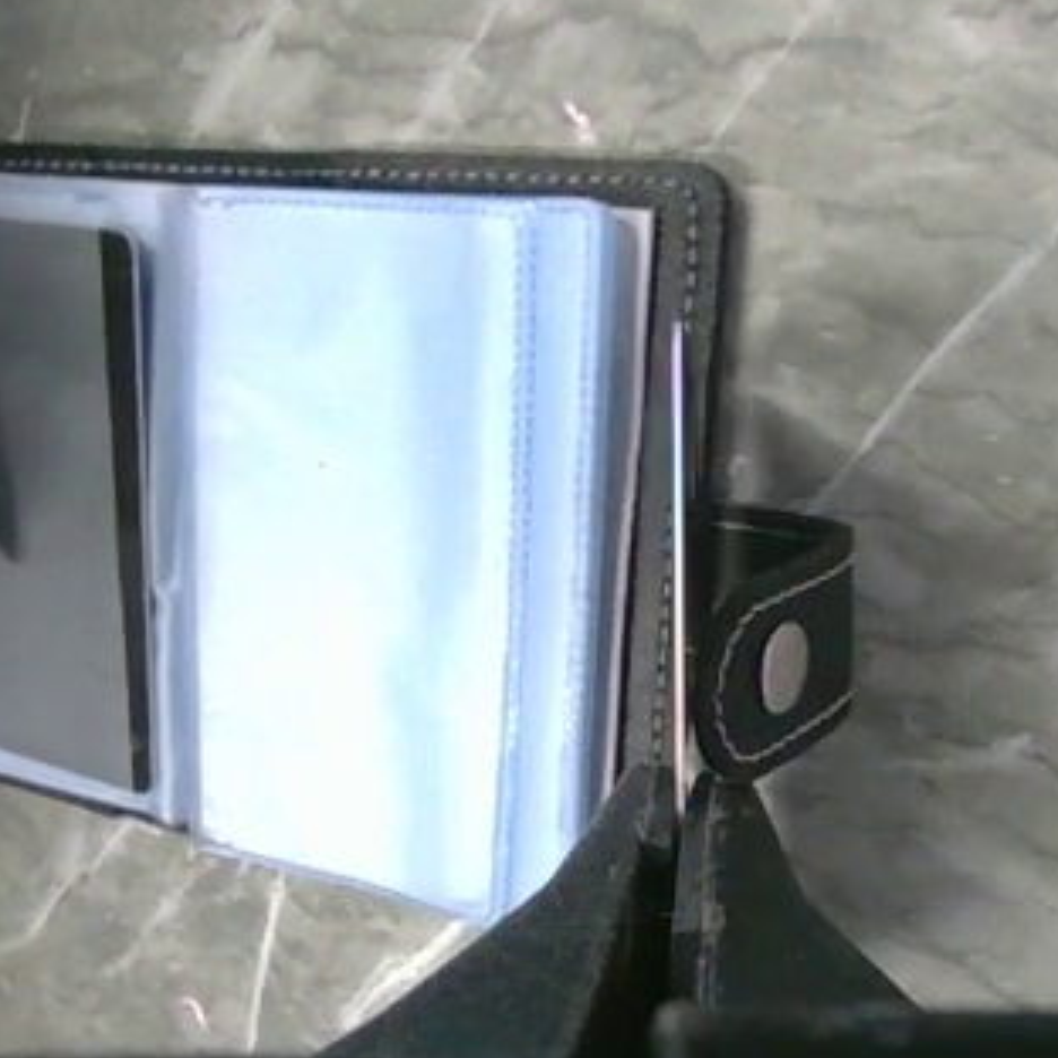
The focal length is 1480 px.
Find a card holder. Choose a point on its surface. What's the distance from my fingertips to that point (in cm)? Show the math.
Where the fingertips would meet: pixel (695, 812), depth ≈ 14.9 cm
Card holder: pixel (412, 422), depth ≈ 19.3 cm
Forward = object depth − fingertip depth = 19.3 − 14.9 = 4.4 cm
Right of the fingertips ≈ -3.9 cm
Down from the fingertips ≈ -4.5 cm
Total distance = √(forward² + right² + down²) = √(4.4² + (-3.9)² + (-4.5)²) = 7.4 cm
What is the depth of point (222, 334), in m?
0.20
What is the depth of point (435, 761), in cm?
20.1
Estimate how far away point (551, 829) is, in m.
0.20
